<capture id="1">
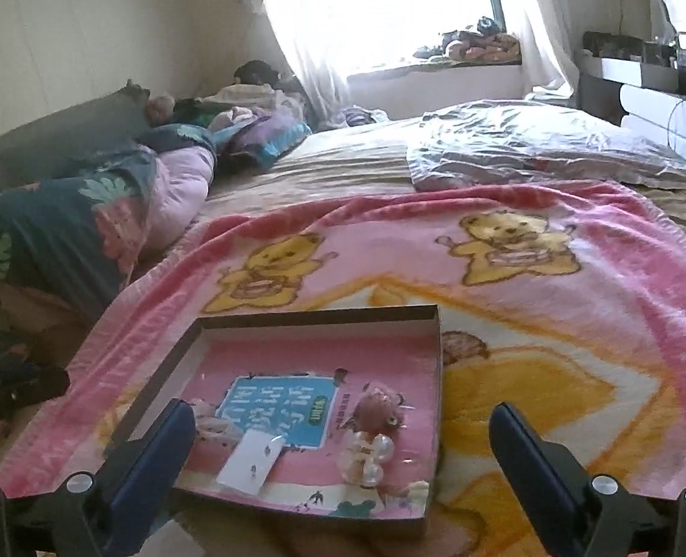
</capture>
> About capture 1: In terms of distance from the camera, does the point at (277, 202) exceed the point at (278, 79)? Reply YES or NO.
NO
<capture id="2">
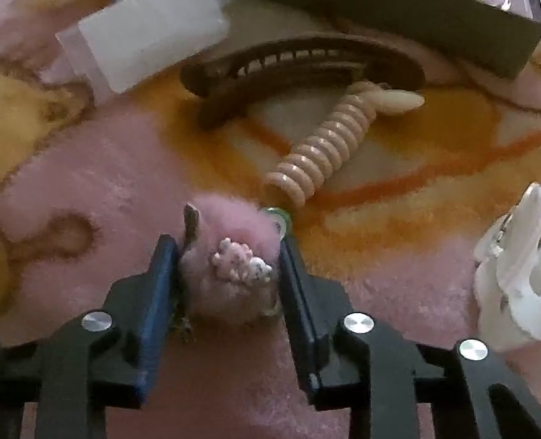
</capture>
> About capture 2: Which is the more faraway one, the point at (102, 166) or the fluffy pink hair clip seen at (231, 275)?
The point at (102, 166)
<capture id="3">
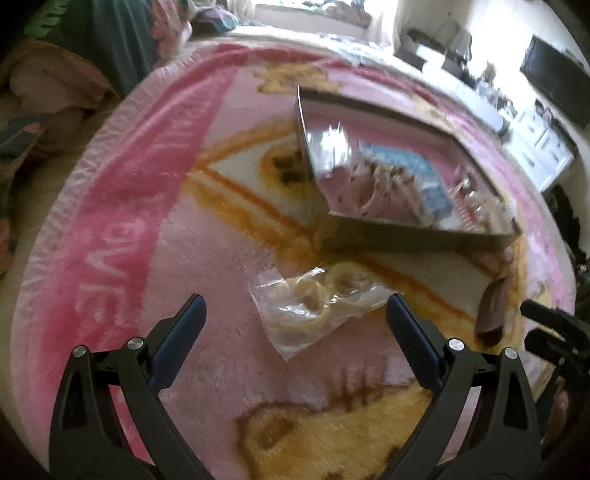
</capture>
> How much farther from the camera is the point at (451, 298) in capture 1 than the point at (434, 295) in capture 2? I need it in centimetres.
30.2 centimeters
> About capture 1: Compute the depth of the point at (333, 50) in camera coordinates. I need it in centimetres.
240.4 centimeters
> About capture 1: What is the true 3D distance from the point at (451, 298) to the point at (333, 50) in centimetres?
261.7 centimeters
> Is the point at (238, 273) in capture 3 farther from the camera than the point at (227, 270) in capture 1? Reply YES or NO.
NO
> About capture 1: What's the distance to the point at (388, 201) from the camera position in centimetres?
70.8 centimeters
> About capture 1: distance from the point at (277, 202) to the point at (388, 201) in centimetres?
34.0 centimeters
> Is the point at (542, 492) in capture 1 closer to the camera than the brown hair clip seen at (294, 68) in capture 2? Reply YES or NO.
YES
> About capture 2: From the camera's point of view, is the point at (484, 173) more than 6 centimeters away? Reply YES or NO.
YES
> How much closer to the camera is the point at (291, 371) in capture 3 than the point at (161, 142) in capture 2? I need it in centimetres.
4.3 centimeters
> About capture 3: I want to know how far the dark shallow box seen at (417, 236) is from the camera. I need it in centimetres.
15.5 centimeters
